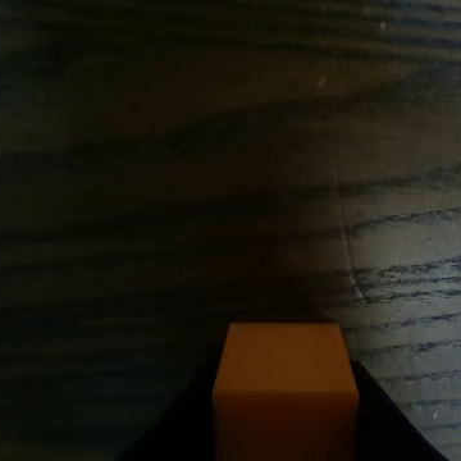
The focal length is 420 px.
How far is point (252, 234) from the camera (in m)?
0.092
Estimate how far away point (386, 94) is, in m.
0.087
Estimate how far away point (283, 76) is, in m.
0.085
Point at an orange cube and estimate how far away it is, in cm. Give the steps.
Position in the image: (286, 396)
Opposite edges: (213, 391), (356, 391)
Size in pixels = 356 - 213 = 143 px
Actual size ≈ 2.6 cm
Distance from the camera = focal length × actual size / size in pixels = 420 × 2.6 / 143 = 7.6 cm
